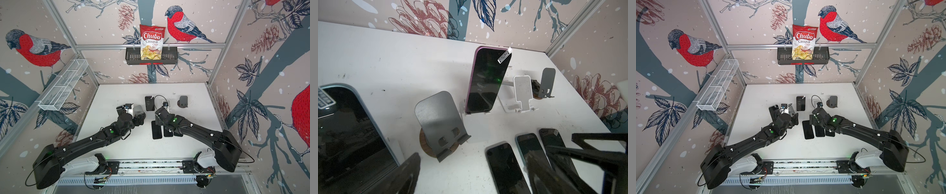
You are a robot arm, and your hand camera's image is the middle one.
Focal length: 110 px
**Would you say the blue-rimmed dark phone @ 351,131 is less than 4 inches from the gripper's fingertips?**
No

